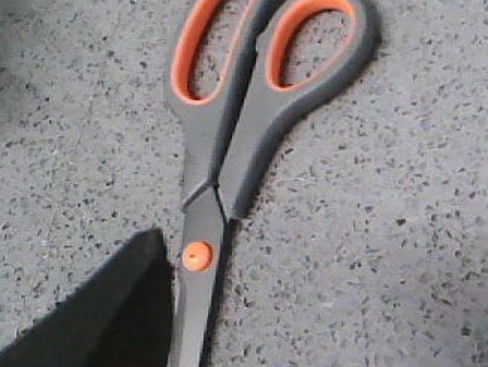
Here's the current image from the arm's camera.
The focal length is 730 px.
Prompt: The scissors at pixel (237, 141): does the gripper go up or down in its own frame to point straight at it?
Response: down

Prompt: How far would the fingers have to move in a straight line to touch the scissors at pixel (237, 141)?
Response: about 5.8 inches

